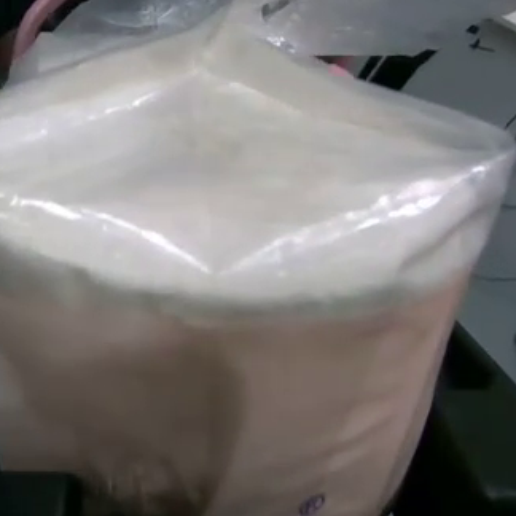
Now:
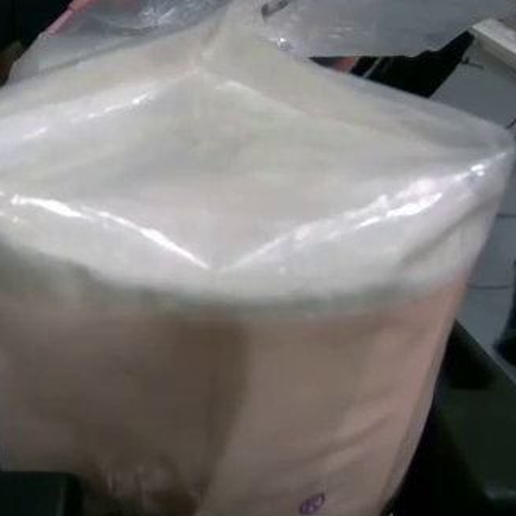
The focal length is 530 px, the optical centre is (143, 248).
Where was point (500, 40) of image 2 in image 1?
[513, 19]
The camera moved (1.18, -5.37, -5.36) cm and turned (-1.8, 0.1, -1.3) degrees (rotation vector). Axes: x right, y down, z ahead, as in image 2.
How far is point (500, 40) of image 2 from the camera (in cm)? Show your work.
Same point in image 1: (513, 19)
Lens distortion: too large to triangulate
Depth ≈ 132.7 cm
